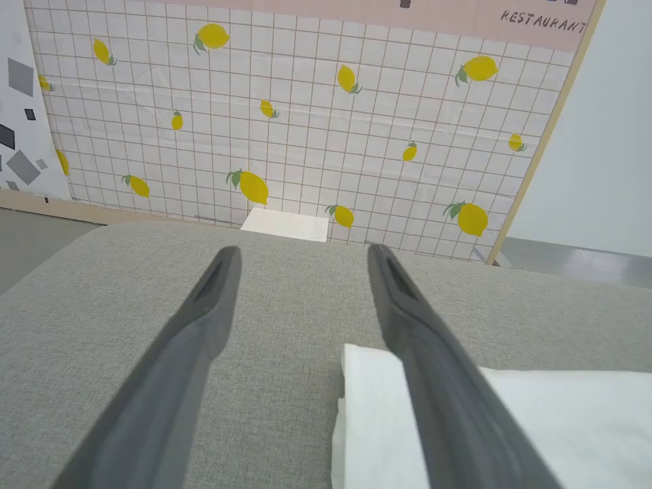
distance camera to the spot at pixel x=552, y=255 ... 119.3 cm.
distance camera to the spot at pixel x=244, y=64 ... 75.2 cm.
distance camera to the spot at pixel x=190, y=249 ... 37.9 cm.
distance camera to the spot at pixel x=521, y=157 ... 84.7 cm.
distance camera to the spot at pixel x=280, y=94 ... 78.6 cm.
